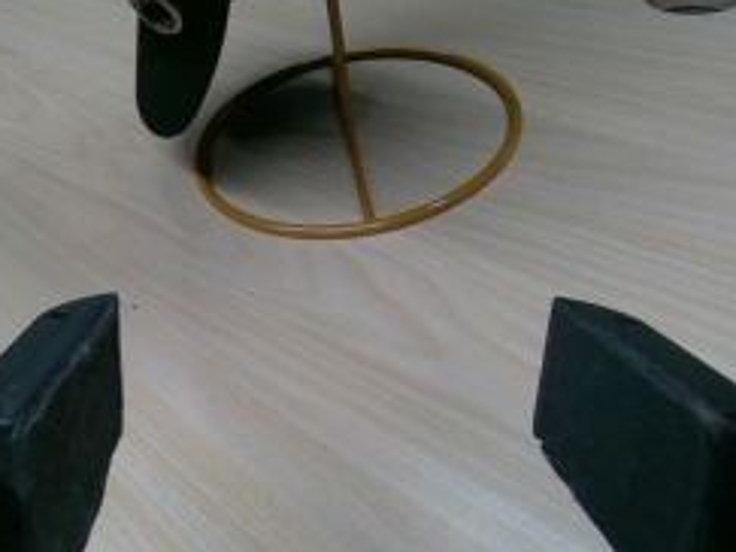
[INFO] camera range to the surface at 292,529: 19.0 cm.
[INFO] brass eyelet position in the image: 155,13
[INFO] the surface at 268,180 depth value: 31.3 cm.
